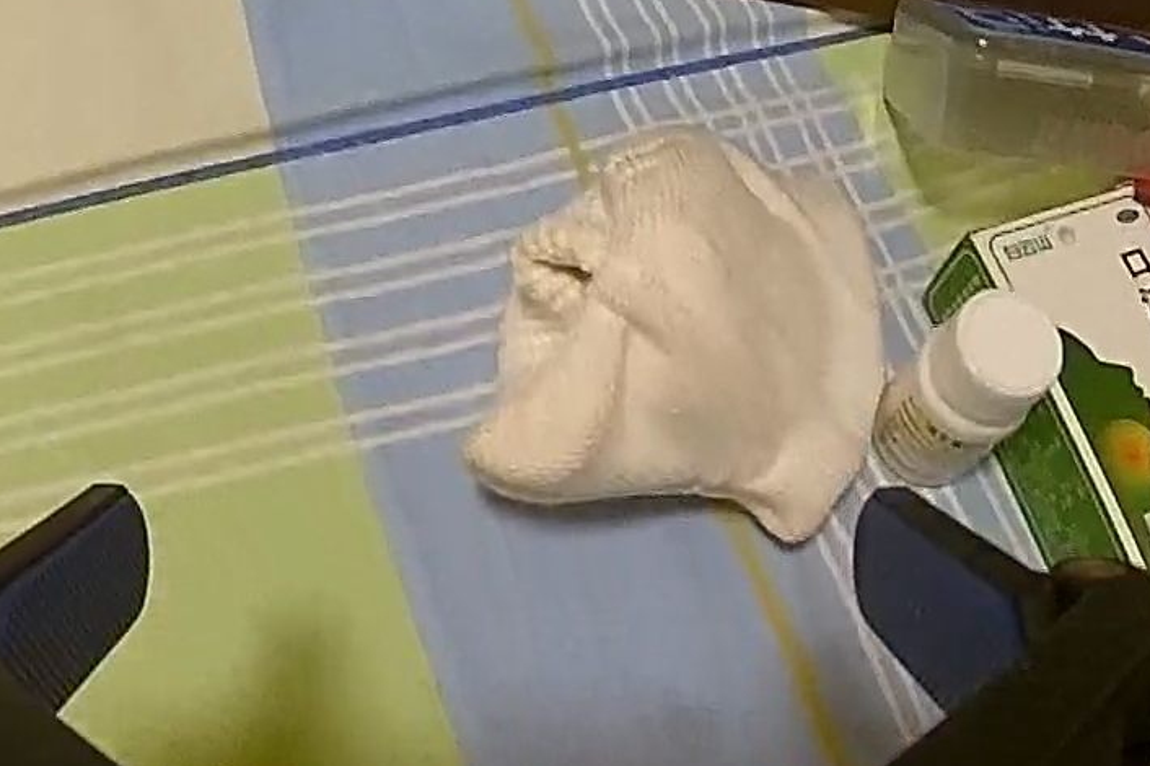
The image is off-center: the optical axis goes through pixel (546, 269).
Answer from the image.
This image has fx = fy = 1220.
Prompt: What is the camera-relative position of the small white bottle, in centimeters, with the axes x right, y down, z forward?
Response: [9.1, 3.6, 22.4]

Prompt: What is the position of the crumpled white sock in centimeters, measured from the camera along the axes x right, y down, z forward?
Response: [3.2, 2.7, 21.7]

